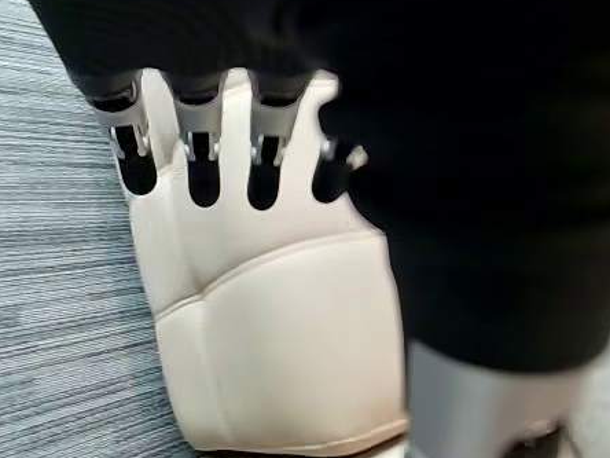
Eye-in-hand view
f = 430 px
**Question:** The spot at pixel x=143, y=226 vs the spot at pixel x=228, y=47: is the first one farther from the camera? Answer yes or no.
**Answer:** Yes

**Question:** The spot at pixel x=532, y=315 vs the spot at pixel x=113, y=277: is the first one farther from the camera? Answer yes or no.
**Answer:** No

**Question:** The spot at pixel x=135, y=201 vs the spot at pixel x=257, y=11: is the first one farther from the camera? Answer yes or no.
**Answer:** Yes

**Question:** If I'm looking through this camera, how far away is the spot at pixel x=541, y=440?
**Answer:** 71 millimetres

